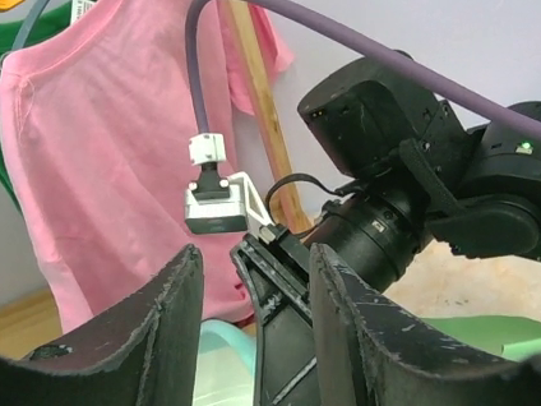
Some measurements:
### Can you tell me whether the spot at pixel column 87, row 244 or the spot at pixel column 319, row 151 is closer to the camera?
Comparing the spot at pixel column 87, row 244 and the spot at pixel column 319, row 151, the smaller distance from the camera belongs to the spot at pixel column 87, row 244.

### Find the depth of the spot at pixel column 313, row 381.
In camera coordinates, the spot at pixel column 313, row 381 has a depth of 10.7 in.

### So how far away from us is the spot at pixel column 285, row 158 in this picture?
The distance between the lens and the spot at pixel column 285, row 158 is 23.3 in.

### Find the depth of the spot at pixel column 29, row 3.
From where the picture was taken, the spot at pixel column 29, row 3 is about 17.9 in away.

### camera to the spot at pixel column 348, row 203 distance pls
The range from the camera to the spot at pixel column 348, row 203 is 12.5 in.

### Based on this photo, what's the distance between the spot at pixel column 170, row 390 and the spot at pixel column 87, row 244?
Straight-line distance, the spot at pixel column 170, row 390 to the spot at pixel column 87, row 244: 13.2 in.

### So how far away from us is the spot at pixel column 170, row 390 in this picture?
From where the picture was taken, the spot at pixel column 170, row 390 is about 3.6 in away.

